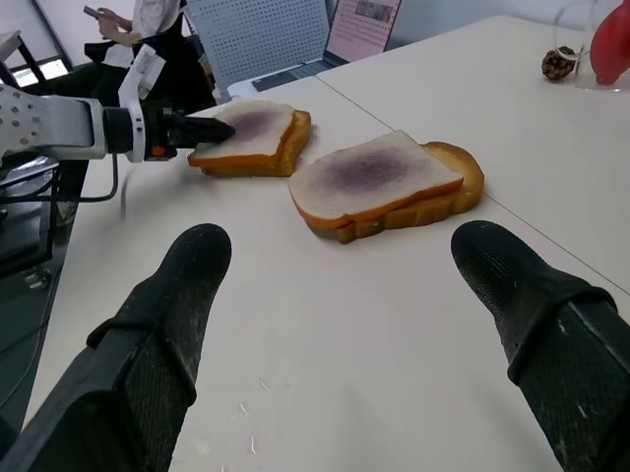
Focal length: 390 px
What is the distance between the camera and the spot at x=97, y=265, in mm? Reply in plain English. The spot at x=97, y=265 is at a depth of 370 mm.
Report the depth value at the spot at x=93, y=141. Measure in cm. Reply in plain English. Measured from the camera, the spot at x=93, y=141 is 37.1 cm away.
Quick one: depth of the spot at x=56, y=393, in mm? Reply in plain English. The spot at x=56, y=393 sits 58 mm from the camera.
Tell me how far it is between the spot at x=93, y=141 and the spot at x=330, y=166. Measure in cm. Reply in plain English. The estimated distance from the spot at x=330, y=166 to the spot at x=93, y=141 is 23.0 cm.
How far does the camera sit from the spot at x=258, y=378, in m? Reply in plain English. The camera is separated from the spot at x=258, y=378 by 0.242 m.
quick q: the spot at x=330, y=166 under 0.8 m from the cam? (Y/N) Y
